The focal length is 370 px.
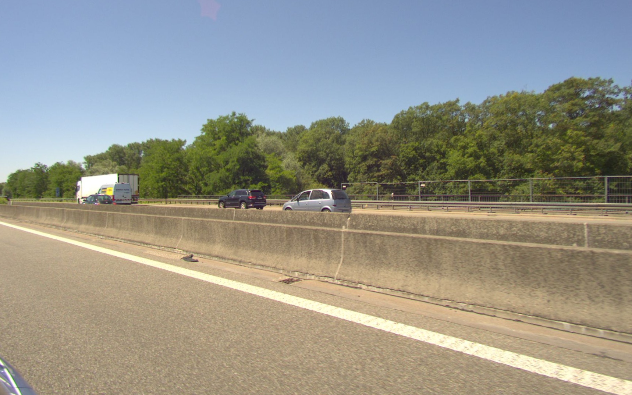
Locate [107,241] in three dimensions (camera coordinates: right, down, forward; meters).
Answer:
(-6.80, 1.38, 11.65)

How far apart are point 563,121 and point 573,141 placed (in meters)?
4.00

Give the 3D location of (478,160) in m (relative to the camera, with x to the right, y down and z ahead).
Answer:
(26.70, -5.95, 61.78)

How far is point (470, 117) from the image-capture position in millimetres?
70949

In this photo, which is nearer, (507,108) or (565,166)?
(565,166)

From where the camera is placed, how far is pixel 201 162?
54293 millimetres

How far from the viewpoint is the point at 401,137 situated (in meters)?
73.6

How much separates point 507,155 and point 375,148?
2366 centimetres

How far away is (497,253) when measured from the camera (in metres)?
4.60

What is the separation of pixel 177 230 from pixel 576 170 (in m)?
60.6

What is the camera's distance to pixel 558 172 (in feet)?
181

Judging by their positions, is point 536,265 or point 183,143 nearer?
point 536,265

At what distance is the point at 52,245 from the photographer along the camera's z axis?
10599 millimetres

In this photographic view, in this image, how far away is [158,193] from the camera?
5970cm

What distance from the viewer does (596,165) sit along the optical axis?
186 ft

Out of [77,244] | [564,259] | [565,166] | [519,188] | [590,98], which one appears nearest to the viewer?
[564,259]

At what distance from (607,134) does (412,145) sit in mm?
29826

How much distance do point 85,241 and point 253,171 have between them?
132 feet

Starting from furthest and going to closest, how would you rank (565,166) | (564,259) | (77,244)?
(565,166) > (77,244) > (564,259)

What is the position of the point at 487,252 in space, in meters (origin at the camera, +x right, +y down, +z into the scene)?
(2.10, 0.66, 4.63)

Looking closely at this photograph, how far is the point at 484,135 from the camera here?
2431 inches

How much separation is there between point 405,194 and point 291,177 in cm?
2590
